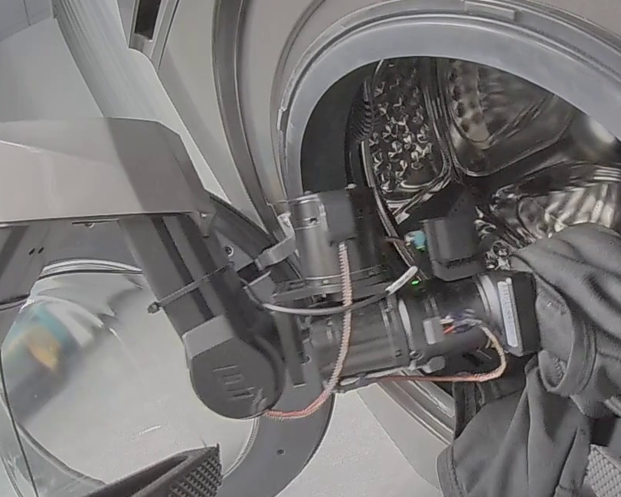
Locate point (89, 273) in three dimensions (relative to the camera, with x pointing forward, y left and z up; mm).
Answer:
(354, 205, -23)

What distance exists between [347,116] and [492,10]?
0.168 meters

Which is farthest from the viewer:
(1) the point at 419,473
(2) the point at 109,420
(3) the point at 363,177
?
(1) the point at 419,473

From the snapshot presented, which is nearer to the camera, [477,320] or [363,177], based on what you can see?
[477,320]

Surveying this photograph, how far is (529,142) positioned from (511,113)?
0.041 metres

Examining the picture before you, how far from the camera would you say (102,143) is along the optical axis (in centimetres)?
22.0

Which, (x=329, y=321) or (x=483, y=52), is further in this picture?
(x=329, y=321)

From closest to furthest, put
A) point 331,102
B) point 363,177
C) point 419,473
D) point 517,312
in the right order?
point 517,312
point 331,102
point 363,177
point 419,473

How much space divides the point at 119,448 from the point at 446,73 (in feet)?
2.020

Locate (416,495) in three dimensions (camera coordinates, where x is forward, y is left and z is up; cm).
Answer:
(59.3, -16.4, -42.3)

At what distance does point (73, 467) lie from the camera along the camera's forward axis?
0.424 metres

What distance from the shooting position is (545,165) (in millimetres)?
429

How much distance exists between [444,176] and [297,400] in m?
0.376

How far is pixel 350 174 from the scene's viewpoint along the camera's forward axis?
331 mm

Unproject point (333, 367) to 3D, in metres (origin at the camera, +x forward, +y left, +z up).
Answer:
(0.233, -0.012, -0.071)

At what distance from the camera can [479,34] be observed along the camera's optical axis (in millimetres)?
113

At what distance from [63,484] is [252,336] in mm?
425

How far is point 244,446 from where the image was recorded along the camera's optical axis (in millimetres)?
421

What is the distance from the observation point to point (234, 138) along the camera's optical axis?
0.336 m

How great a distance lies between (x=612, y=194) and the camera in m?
0.377

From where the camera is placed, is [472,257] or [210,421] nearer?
[472,257]

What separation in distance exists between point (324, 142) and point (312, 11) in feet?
0.343

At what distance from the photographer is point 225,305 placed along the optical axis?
0.229 meters
